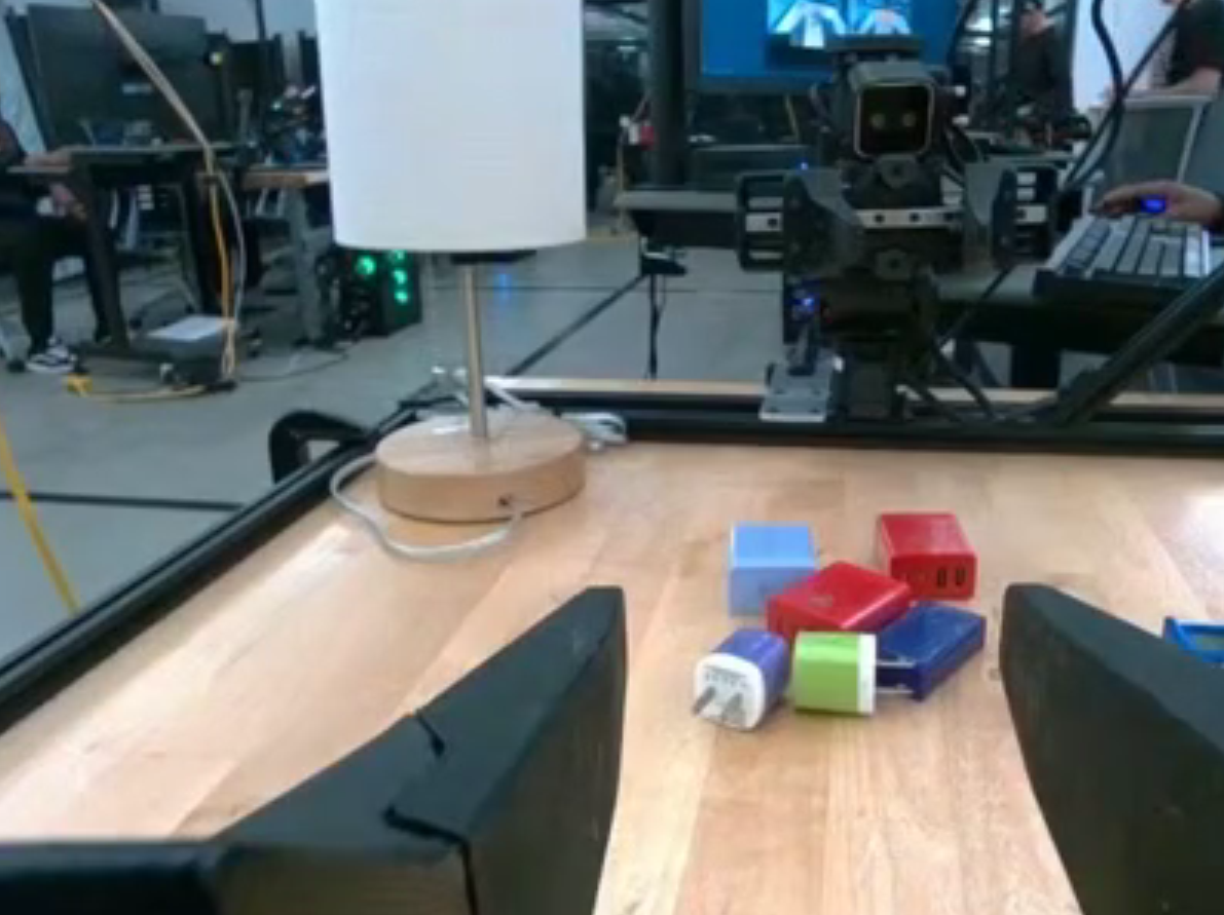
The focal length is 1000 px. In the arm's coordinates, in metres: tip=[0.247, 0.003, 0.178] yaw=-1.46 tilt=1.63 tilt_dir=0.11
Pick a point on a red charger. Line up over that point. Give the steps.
Red charger: at (926, 556)
Where the gripper would land: below the image
Offset right in the image ~ 0.091 m
Offset up in the image ~ 0.367 m
Image right, in the arm's axes = (cos(yaw), sin(yaw)) = (cos(-1.46), sin(-1.46)) = (0.111, -0.994)
Image up, in the arm's axes = (-sin(yaw), cos(yaw)) = (0.994, 0.111)
Move = offset right * image right + offset up * image up = 0.091 * (0.111, -0.994) + 0.367 * (0.994, 0.111) = (0.375, -0.050) m
New position = tip + move = (0.247, 0.003) + (0.375, -0.050) = (0.622, -0.047) m
Distance to move = sqrt(0.375**2 + (-0.050)**2) = 0.378 m
Lined up already (within 0.02 m)? 0.378 >= 0.02, so no
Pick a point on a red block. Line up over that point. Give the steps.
Red block: at (849, 602)
Where the gripper would land: below the image
Offset right in the image ~ 0.047 m
Offset up in the image ~ 0.326 m
Image right, in the arm's axes = (cos(yaw), sin(yaw)) = (cos(-1.46), sin(-1.46)) = (0.111, -0.994)
Image up, in the arm's axes = (-sin(yaw), cos(yaw)) = (0.994, 0.111)
Move = offset right * image right + offset up * image up = 0.047 * (0.111, -0.994) + 0.326 * (0.994, 0.111) = (0.329, -0.011) m
New position = tip + move = (0.247, 0.003) + (0.329, -0.011) = (0.576, -0.008) m
Distance to move = sqrt(0.329**2 + (-0.011)**2) = 0.329 m
Lined up already (within 0.02 m)? 0.329 >= 0.02, so no
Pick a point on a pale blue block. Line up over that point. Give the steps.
Pale blue block: at (775, 556)
Where the gripper would land: below the image
Offset right in the image ~ 0.016 m
Offset up in the image ~ 0.375 m
Image right, in the arm's axes = (cos(yaw), sin(yaw)) = (cos(-1.46), sin(-1.46)) = (0.111, -0.994)
Image up, in the arm's axes = (-sin(yaw), cos(yaw)) = (0.994, 0.111)
Move = offset right * image right + offset up * image up = 0.016 * (0.111, -0.994) + 0.375 * (0.994, 0.111) = (0.375, 0.026) m
New position = tip + move = (0.247, 0.003) + (0.375, 0.026) = (0.622, 0.029) m
Distance to move = sqrt(0.375**2 + 0.026**2) = 0.376 m
Lined up already (within 0.02 m)? 0.376 >= 0.02, so no
